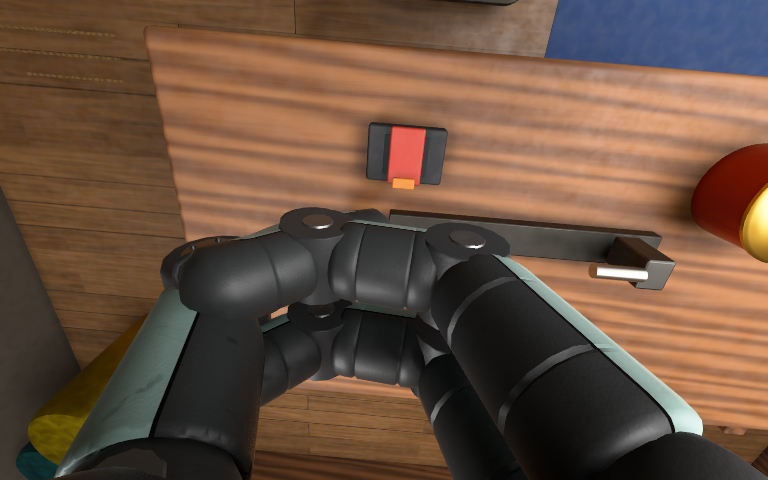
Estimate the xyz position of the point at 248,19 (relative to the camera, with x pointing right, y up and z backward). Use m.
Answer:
(-0.503, 0.818, -1.232)

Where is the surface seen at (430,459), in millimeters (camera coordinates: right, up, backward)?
(324, -1531, -2316)

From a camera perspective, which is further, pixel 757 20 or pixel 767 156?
pixel 757 20

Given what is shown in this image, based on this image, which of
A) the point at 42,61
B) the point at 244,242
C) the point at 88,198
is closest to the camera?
the point at 244,242

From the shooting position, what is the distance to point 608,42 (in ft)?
3.977

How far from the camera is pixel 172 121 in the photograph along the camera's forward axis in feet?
2.047

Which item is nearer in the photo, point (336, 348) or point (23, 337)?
point (336, 348)

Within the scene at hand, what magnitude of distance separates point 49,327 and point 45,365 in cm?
21.1

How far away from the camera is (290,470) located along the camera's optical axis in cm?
224.6

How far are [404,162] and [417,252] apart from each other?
0.526m

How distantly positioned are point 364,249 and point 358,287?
10 millimetres

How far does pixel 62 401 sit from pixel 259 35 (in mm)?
1653

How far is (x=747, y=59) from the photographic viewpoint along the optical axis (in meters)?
1.217

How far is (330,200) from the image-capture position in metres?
0.678

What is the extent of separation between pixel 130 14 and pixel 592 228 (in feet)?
5.553

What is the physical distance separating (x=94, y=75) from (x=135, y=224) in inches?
25.70

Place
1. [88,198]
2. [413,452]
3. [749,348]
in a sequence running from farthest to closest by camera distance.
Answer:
[413,452] > [88,198] > [749,348]

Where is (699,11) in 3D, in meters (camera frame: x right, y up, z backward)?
(1.103, 0.799, -1.161)

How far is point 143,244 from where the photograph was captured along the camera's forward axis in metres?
1.666

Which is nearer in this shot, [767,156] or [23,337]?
[767,156]

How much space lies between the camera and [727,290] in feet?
2.394

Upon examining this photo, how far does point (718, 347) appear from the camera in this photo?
31.41 inches

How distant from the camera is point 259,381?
73 millimetres
